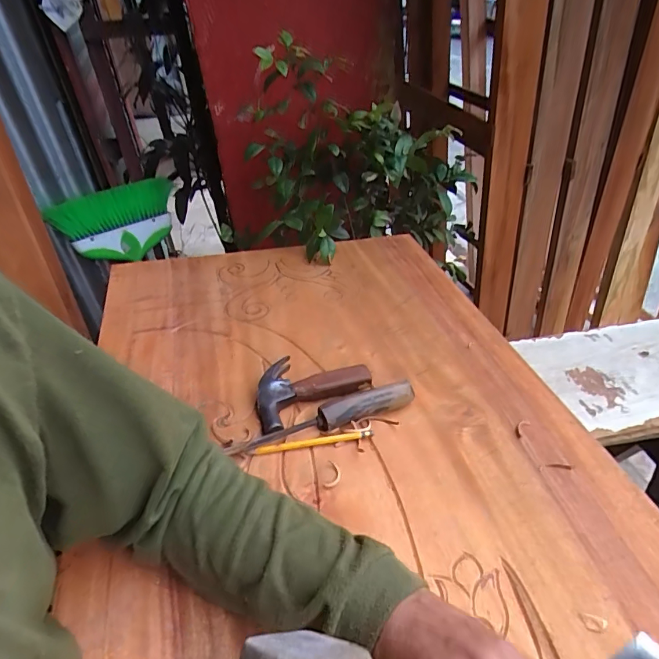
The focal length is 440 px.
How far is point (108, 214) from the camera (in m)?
1.177
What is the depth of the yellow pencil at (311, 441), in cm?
51.6
